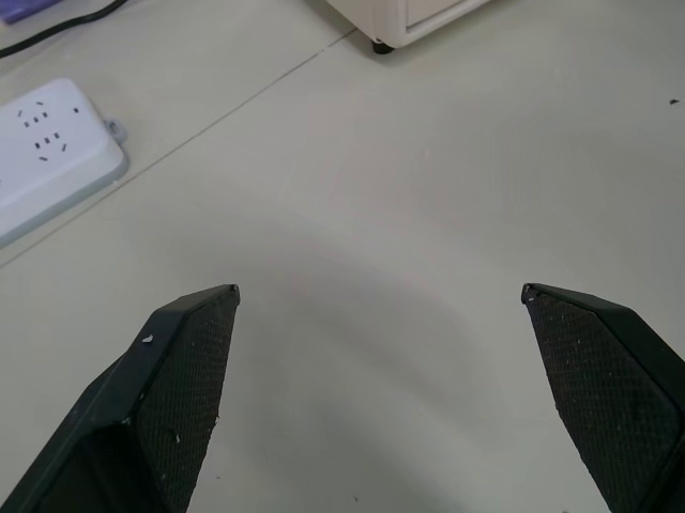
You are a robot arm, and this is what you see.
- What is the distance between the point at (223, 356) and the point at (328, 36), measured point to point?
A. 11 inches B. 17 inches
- A.
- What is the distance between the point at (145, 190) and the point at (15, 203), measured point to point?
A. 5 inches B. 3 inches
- B.
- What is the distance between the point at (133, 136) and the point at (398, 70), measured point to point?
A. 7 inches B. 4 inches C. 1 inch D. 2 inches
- A.
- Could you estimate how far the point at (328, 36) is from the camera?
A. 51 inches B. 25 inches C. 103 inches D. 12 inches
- D.
